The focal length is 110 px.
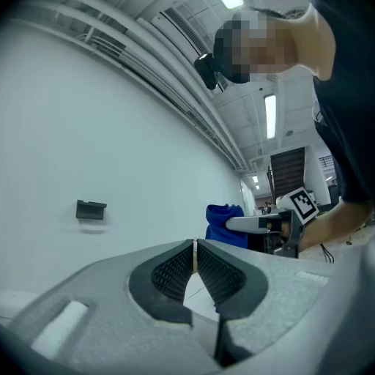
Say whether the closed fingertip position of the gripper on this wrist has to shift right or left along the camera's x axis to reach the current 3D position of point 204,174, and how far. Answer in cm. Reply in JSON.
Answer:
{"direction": "right", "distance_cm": 27.9}

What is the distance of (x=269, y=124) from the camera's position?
5.306ft

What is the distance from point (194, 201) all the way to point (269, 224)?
4.319 ft

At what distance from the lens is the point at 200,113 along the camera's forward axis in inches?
59.93

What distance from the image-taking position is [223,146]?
101.97 inches

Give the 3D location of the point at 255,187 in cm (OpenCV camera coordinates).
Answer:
(313.4, 2.4, 458.2)

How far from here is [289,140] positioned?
7.253 feet

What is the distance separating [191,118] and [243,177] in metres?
3.536

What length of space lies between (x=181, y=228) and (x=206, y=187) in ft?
2.896

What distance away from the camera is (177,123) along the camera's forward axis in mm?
1558

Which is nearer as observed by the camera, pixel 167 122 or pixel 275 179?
pixel 167 122

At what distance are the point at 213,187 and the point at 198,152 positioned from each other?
2.314ft

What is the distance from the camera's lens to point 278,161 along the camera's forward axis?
3.070 metres

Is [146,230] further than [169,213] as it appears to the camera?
No

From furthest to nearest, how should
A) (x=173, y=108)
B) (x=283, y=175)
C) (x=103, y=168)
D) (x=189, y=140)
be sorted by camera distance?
(x=283, y=175) → (x=189, y=140) → (x=173, y=108) → (x=103, y=168)

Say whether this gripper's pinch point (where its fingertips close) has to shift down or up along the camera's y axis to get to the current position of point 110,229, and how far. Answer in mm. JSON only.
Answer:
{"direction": "down", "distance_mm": 229}

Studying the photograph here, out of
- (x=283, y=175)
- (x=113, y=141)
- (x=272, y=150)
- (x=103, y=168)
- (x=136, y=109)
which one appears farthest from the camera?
(x=283, y=175)

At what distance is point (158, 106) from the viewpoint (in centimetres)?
126.7

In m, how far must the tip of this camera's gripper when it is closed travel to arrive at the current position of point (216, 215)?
0.090

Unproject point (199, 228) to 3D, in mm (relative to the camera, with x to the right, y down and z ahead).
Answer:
(159, 554, 1443)

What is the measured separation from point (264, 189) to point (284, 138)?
3.133 m

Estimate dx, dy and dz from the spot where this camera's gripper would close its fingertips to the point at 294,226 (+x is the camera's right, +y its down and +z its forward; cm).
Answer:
(17.2, 1.9, 3.1)

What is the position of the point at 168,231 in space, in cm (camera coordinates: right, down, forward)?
(-18.4, 42.8, 102.8)

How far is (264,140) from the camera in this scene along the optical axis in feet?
8.046

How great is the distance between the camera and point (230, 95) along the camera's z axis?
4.809ft

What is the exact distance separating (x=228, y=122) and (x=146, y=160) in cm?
203.9

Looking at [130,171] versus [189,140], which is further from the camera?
[189,140]
